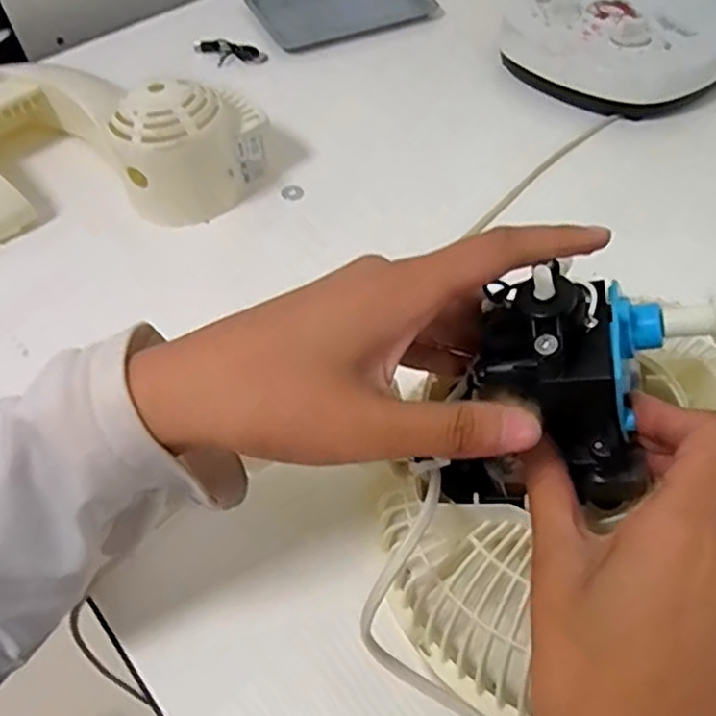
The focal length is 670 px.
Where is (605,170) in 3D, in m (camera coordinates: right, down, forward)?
(0.185, -0.140, 0.487)

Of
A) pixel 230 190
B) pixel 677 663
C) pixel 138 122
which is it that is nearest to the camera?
pixel 677 663

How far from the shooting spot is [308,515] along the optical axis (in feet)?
1.095

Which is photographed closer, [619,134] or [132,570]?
[132,570]

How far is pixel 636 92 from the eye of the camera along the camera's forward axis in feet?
1.636

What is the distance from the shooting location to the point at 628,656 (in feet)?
0.614

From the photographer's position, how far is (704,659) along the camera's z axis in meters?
0.183

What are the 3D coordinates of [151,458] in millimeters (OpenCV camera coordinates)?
(-63, 30, 209)

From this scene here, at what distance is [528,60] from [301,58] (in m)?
0.206

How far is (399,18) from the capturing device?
0.643 meters

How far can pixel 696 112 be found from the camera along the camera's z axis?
0.514 m

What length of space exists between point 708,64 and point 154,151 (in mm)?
416

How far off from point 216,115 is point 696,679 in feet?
1.336

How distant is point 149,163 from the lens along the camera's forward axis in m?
0.436

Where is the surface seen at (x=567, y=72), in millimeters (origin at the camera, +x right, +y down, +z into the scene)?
(165, -224, 511)

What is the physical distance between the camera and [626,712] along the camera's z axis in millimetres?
186

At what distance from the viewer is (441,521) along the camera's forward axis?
0.949 ft

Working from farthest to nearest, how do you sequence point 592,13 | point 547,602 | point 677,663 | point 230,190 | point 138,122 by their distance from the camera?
point 592,13 → point 230,190 → point 138,122 → point 547,602 → point 677,663

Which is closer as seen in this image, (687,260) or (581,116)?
(687,260)

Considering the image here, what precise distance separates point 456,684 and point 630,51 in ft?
1.526

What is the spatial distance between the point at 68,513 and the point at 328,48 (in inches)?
20.60

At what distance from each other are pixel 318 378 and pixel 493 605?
121mm

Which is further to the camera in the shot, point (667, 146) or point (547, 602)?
point (667, 146)
